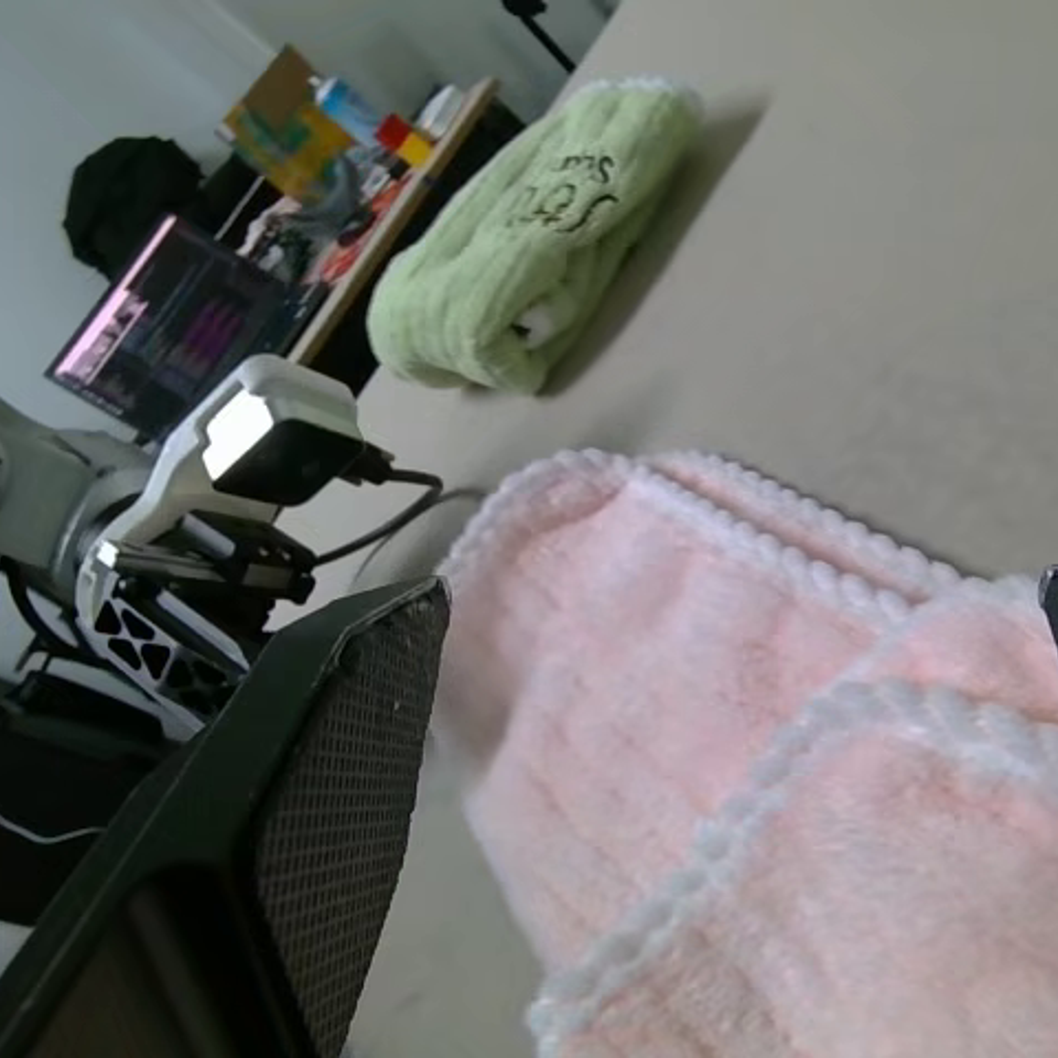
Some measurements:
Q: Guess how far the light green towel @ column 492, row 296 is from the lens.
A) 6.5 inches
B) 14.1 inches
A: B
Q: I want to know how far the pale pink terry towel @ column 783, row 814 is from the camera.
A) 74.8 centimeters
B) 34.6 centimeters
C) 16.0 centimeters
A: C
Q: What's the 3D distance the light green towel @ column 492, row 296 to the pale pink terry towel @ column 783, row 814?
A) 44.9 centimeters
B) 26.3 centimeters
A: B
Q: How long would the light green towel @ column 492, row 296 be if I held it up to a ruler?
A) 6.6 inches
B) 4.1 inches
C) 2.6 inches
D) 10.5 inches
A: A
